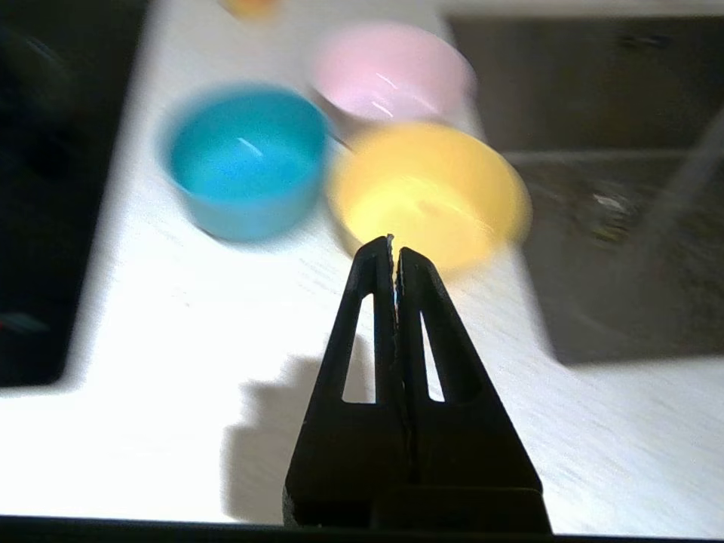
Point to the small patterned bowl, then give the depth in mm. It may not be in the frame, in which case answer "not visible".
not visible

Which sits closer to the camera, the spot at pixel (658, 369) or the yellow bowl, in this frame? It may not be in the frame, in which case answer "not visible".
The spot at pixel (658, 369).

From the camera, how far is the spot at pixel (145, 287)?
324 mm.

